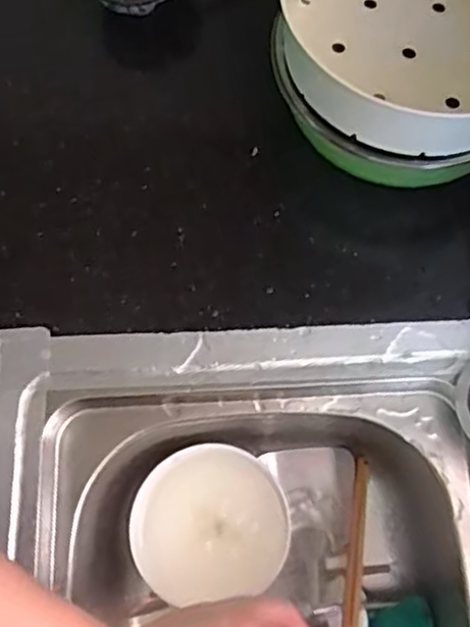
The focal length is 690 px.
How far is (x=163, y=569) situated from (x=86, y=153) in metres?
0.393

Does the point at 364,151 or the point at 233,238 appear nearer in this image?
the point at 364,151

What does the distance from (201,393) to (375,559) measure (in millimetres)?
268

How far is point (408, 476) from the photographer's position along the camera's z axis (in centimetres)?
70.2

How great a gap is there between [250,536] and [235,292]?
23.7cm

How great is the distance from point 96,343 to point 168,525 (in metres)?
0.193

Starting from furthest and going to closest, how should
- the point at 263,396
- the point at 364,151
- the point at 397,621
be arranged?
the point at 397,621 > the point at 263,396 > the point at 364,151

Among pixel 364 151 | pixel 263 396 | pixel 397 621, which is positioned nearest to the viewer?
pixel 364 151

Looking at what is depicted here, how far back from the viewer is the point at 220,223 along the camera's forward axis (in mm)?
619

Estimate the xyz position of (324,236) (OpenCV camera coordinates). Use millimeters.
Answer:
(80, -69, 612)

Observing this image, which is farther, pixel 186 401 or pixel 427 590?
pixel 427 590

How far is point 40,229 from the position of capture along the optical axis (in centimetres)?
62.5

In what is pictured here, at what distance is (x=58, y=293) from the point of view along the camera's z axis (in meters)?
0.610

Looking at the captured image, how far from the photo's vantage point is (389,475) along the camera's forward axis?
0.706 meters

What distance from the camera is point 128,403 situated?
0.591 m

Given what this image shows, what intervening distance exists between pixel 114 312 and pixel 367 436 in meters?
0.291

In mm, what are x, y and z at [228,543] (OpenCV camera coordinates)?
(-5, 214, 667)

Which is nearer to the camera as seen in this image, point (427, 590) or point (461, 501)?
point (461, 501)

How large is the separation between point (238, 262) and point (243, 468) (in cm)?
20.1

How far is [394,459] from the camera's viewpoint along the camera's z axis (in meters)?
0.704

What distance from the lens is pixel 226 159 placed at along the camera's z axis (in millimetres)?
629

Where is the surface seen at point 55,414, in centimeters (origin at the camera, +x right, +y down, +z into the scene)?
(-14.8, 8.2, 58.3)

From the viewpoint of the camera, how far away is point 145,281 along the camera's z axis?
0.607 metres
